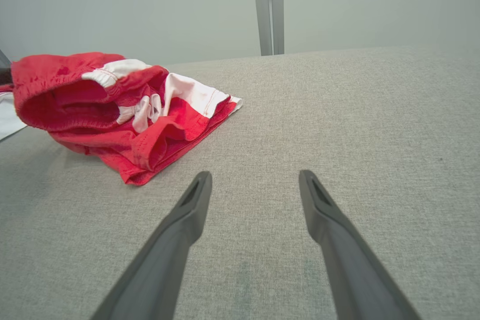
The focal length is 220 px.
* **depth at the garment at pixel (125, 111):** 23.8 cm
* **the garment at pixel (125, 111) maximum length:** 19.6 cm
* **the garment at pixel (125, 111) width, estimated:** 11.7 cm
